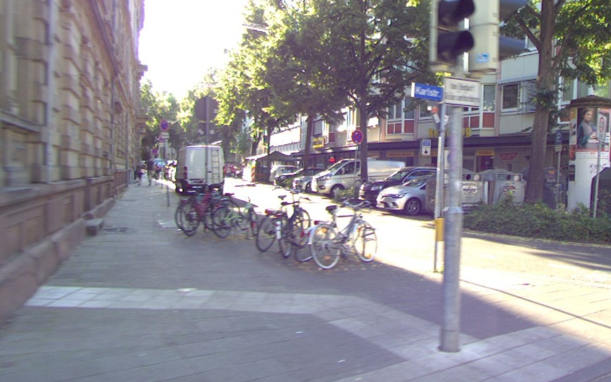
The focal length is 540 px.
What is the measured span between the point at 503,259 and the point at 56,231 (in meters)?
7.18

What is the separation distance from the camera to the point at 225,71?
51.2 m

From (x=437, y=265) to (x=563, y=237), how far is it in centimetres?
601

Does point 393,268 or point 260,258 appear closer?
point 393,268

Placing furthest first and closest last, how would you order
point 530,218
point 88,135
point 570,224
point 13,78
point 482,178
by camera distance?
1. point 482,178
2. point 88,135
3. point 530,218
4. point 570,224
5. point 13,78

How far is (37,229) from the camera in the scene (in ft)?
24.5

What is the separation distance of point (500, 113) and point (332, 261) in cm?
2357

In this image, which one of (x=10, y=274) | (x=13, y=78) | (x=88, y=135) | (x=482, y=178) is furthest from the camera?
(x=482, y=178)

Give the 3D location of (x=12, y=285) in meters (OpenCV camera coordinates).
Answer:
(-2.68, 0.85, 5.41)

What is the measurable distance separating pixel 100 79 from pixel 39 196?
421 inches

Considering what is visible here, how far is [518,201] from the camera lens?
659 inches

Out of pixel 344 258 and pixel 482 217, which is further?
pixel 482 217

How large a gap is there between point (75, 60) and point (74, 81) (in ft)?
1.87

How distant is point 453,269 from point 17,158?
608 cm

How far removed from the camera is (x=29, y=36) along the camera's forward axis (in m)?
7.44

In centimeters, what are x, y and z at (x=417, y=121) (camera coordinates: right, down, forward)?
(732, -435, 3459)

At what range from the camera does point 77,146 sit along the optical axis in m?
11.4

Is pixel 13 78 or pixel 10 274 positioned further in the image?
pixel 13 78

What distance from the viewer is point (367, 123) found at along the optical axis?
82.0 feet

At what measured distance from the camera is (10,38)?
290 inches

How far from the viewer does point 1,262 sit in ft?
17.7

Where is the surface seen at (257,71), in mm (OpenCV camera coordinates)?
(-2665, -6566, 31563)

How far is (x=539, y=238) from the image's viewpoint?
12504mm
